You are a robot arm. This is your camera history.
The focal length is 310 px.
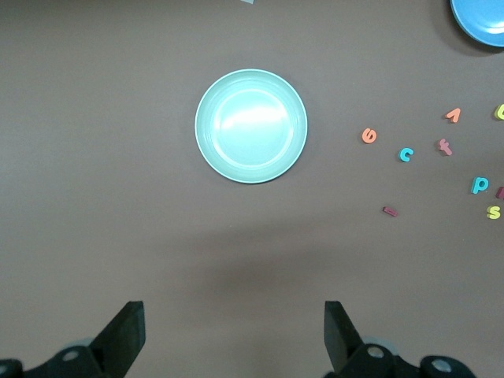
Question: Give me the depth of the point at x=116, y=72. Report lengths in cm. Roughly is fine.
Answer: 55cm

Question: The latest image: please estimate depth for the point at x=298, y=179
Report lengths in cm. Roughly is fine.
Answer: 57cm

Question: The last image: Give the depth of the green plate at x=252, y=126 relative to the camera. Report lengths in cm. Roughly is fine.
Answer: 55cm

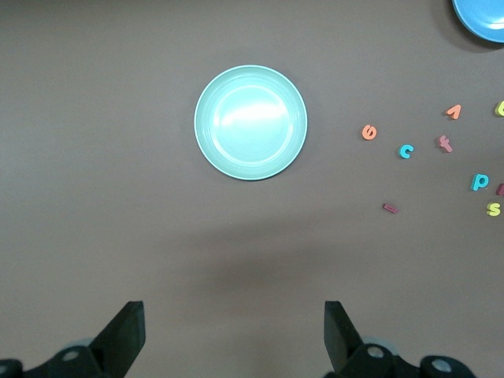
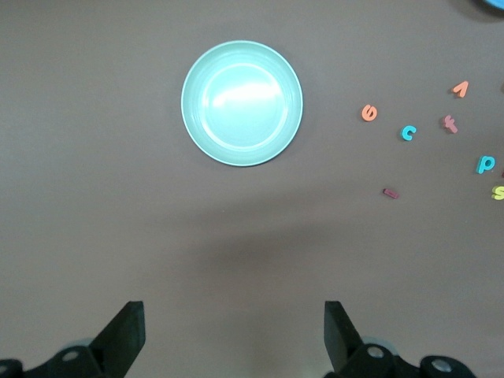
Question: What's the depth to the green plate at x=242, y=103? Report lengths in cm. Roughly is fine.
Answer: 51cm

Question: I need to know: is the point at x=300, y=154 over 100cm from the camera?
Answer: no

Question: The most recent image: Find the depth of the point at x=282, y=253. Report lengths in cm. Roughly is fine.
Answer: 57cm

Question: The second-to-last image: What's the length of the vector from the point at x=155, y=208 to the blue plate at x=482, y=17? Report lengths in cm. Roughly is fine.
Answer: 67cm

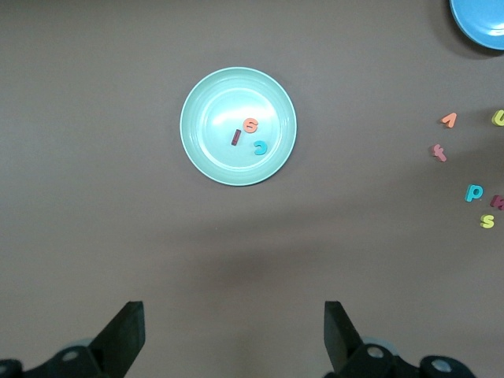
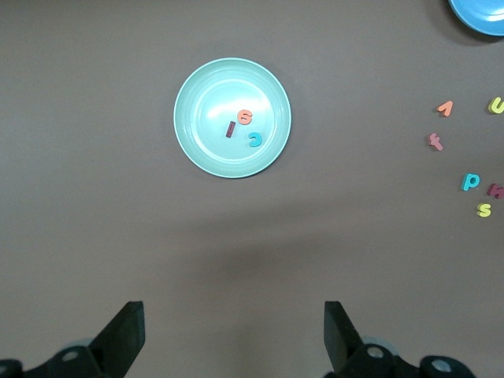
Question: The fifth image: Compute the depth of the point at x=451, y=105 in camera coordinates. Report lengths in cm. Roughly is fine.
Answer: 53cm

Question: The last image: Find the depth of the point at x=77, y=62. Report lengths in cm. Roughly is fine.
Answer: 52cm

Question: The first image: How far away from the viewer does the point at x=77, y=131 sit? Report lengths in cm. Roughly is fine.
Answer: 56cm

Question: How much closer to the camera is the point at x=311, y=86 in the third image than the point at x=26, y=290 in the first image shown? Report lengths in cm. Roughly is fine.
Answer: 8cm

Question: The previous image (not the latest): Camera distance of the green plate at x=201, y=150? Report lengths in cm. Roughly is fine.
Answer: 53cm

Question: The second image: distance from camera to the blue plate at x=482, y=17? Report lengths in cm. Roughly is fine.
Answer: 53cm

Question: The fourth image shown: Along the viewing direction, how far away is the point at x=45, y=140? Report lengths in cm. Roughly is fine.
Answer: 54cm

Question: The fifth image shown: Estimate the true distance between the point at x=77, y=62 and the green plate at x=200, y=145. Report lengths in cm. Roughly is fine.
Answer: 26cm

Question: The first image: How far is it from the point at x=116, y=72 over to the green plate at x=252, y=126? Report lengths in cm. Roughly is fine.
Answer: 26cm

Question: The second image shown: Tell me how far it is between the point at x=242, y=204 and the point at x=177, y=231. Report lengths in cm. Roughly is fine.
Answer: 14cm

